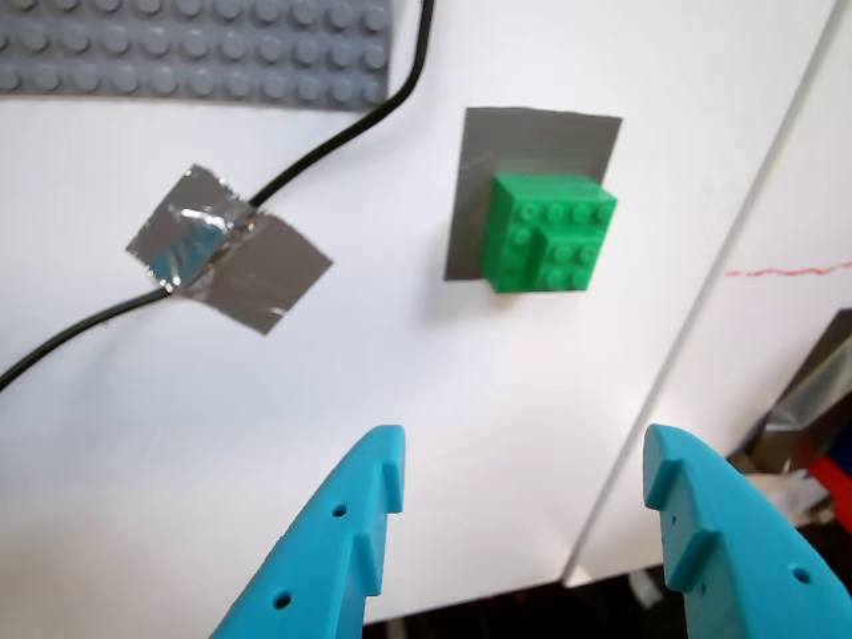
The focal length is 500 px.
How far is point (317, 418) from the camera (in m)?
0.181
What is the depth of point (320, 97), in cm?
11.8
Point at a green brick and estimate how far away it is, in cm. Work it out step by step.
Pixel: (549, 220)
Edges: (485, 233), (605, 235)
Apparent size = sqrt((605 - 485)**2 + (235 - 233)**2) = 120 px
Actual size ~ 3.3 cm
Distance from the camera = focal length * actual size / apparent size = 500 * 3.3 / 120 = 13.8 cm
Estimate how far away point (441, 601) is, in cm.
30.7
